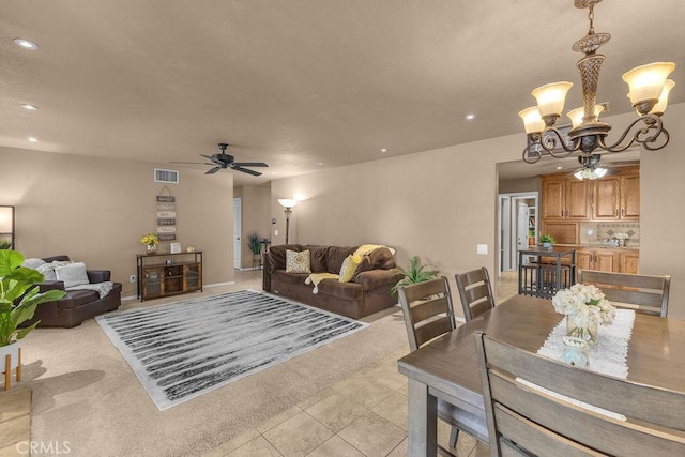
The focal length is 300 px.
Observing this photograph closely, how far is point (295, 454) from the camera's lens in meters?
1.78

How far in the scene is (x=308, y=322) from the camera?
4145mm

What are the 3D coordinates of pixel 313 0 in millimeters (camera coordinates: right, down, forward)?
(-152, -1175, 1560)

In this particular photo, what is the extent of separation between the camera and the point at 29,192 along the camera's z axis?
473 centimetres

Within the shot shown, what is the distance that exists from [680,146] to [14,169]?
8.37 metres

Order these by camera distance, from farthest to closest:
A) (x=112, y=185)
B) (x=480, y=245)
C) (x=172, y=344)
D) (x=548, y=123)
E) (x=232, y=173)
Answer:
1. (x=232, y=173)
2. (x=112, y=185)
3. (x=480, y=245)
4. (x=172, y=344)
5. (x=548, y=123)

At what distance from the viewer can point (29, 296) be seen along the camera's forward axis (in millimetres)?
2727

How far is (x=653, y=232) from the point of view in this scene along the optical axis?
3.00 m

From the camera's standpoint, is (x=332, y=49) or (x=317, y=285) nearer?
(x=332, y=49)

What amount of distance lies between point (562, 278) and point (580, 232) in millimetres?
2330

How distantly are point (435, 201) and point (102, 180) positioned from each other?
5697 millimetres

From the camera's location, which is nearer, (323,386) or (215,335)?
(323,386)

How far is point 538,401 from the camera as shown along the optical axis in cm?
78

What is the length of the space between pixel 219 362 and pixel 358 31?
3007 millimetres

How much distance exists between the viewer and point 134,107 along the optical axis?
3.00m

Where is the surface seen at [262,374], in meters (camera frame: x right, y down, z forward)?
(-0.72, 1.31, 2.73)

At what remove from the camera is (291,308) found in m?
4.81

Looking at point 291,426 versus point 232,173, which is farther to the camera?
point 232,173

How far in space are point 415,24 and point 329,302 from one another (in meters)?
3.82

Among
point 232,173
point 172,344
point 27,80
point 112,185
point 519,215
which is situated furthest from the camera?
point 519,215

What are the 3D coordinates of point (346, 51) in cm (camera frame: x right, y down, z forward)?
(3, -119, 203)

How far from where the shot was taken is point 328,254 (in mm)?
5758

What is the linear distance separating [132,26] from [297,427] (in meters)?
2.69
